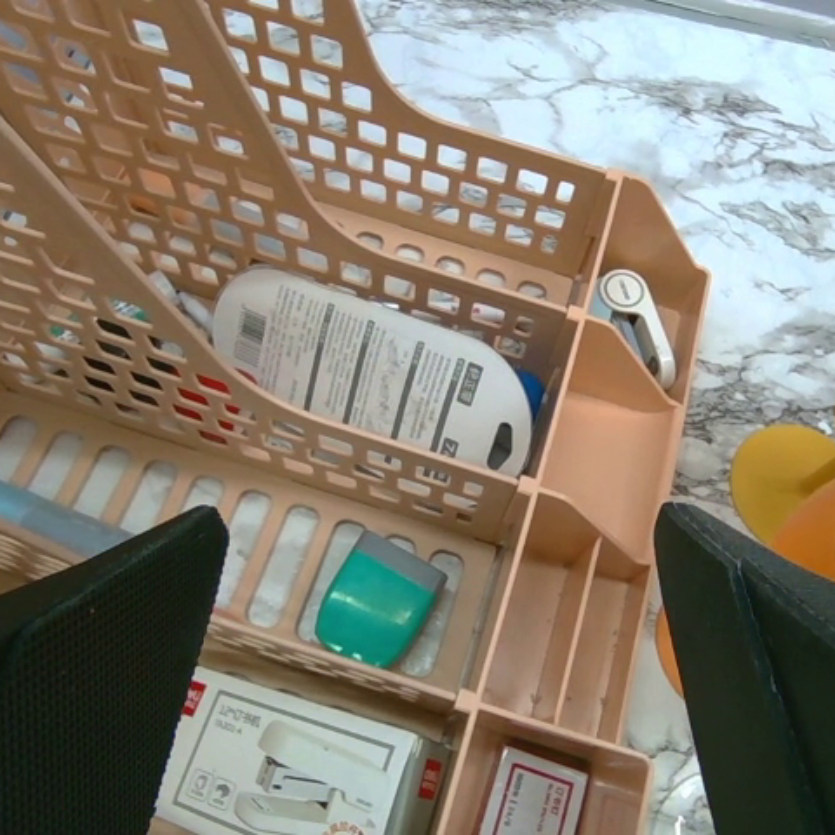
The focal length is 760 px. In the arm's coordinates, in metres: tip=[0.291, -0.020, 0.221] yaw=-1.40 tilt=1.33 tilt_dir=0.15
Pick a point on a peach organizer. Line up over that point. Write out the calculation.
Peach organizer: pixel (4, 155)
Spot straight below the gripper: (404, 671)
Offset right in the image ≈ -0.109 m
Offset up in the image ≈ 0.093 m
Image right, in the arm's axes = (cos(yaw), sin(yaw)) = (cos(-1.40), sin(-1.40)) = (0.170, -0.985)
Image up, in the arm's axes = (-sin(yaw), cos(yaw)) = (0.985, 0.170)
Move = offset right * image right + offset up * image up = -0.109 * (0.170, -0.985) + 0.093 * (0.985, 0.170) = (0.073, 0.123) m
New position = tip + move = (0.291, -0.020) + (0.073, 0.123) = (0.364, 0.103) m
Length of the move = sqrt(0.073^2 + 0.123^2) = 0.143 m
Lined up already (within 0.02 m)? 0.143 >= 0.02, so no
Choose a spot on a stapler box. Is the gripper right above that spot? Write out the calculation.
Stapler box: pixel (286, 766)
Spot straight below the gripper: (404, 671)
Offset right in the image ≈ -0.041 m
Offset up in the image ≈ -0.041 m
Image right, in the arm's axes = (cos(yaw), sin(yaw)) = (cos(-1.40), sin(-1.40)) = (0.170, -0.985)
Image up, in the arm's axes = (-sin(yaw), cos(yaw)) = (0.985, 0.170)
Move = offset right * image right + offset up * image up = -0.041 * (0.170, -0.985) + (-0.041) * (0.985, 0.170) = (-0.047, 0.033) m
New position = tip + move = (0.291, -0.020) + (-0.047, 0.033) = (0.244, 0.013) m
Length of the move = sqrt((-0.047)^2 + 0.033^2) = 0.057 m
Lined up (within 0.02 m)? 0.057 >= 0.02, so no
